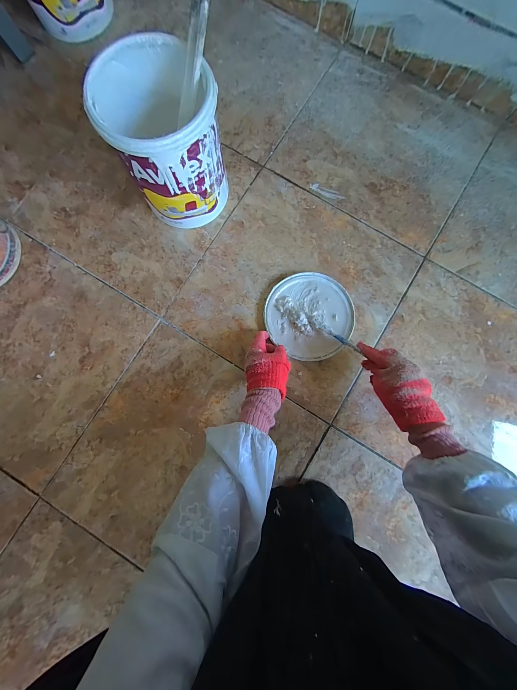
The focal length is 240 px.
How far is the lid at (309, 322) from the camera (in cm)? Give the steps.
Edges: (262, 316), (355, 316)
True span ≈ 18.3 cm
Apparent span = 355 − 262 = 93 px
Distance from the camera = focal length × true span / apparent span = 240 × 18.3 / 93 = 47.2 cm
